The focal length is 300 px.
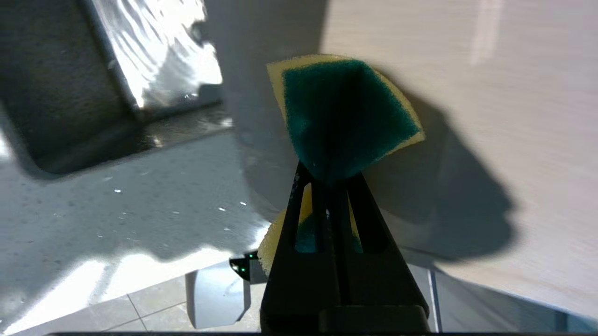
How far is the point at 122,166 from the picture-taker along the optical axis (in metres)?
0.219

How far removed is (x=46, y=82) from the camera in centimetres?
27.5

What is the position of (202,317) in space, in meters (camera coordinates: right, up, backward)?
(-0.307, -0.456, -0.957)

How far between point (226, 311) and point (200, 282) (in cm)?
12.7

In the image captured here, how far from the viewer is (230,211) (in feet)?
0.806

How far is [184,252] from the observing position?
24.6cm

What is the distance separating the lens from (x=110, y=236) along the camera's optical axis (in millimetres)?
229

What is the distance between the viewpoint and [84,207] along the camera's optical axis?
0.721 ft

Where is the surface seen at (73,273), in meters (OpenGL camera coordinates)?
(-0.172, -0.077, -0.229)

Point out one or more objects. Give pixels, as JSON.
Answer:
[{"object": "sponge", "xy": [345, 116]}]

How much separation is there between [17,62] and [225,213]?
214 mm

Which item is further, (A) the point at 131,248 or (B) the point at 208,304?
(B) the point at 208,304

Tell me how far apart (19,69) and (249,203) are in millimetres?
221

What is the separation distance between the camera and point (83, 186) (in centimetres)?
21.7

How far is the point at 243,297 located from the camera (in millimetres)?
984

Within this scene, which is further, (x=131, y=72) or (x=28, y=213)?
(x=131, y=72)

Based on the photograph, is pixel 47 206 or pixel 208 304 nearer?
pixel 47 206

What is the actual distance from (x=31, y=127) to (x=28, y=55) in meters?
0.078
